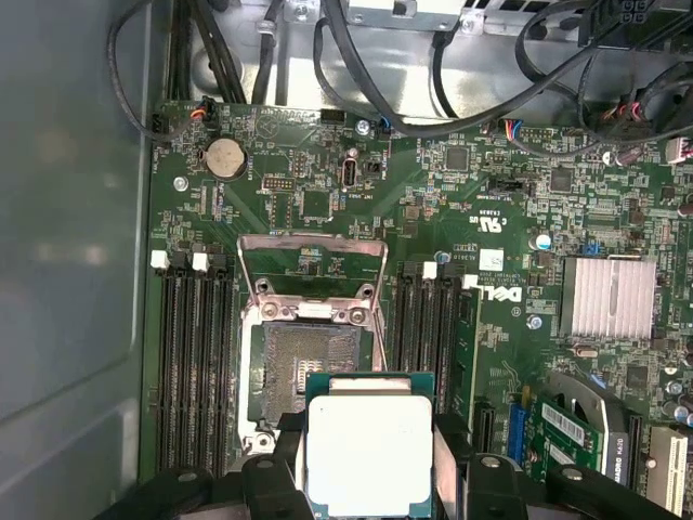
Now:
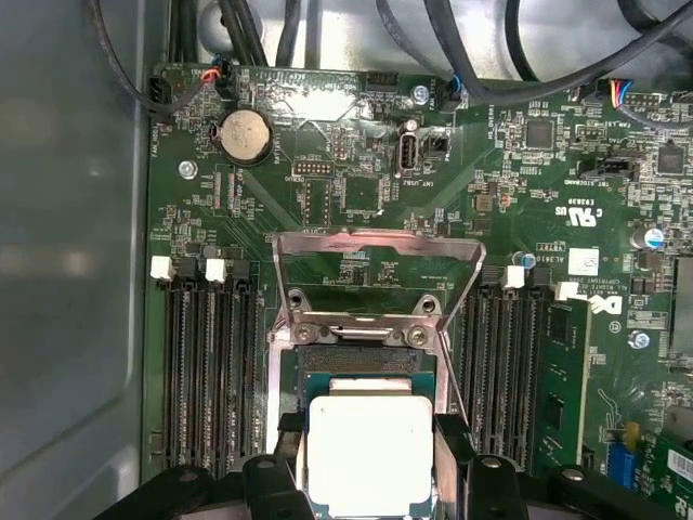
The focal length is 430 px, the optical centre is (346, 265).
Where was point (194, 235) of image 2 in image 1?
[185, 235]
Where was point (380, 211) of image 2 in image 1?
[330, 218]
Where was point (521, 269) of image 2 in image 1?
[434, 264]
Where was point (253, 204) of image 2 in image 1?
[232, 211]
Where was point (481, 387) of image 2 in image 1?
[409, 357]
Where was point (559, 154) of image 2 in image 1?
[472, 175]
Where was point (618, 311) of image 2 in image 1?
[519, 299]
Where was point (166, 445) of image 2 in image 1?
[160, 398]
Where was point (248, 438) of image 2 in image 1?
[225, 394]
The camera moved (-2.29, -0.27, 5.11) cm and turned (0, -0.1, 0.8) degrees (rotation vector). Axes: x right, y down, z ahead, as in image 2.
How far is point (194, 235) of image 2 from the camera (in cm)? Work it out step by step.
Match in image 1: (185, 235)
Lens distortion: small
With the camera's turn undone = (185, 235) rotated by (0, 0.1, -0.8) degrees = (185, 237)
Parallax in x = 185 − 194 = -9 px, too small to triangulate
Depth ≈ 18.1 cm
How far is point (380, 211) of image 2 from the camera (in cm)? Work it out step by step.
Match in image 1: (330, 218)
Lens distortion: small
With the camera's turn undone = (330, 218) rotated by (0, 0.1, -0.8) degrees = (330, 218)
Parallax in x = 330 − 380 = -50 px
Pixels from centre = 330 − 346 = -16 px
Depth = (focal length × move right − pixels from centre × move ahead) / parallax = (430 × (-2.29) − (-16) × 5.11) / (-50) = (-984.7 − (-81.76)) / (-50) = -902.94 / (-50) = 18.1 cm
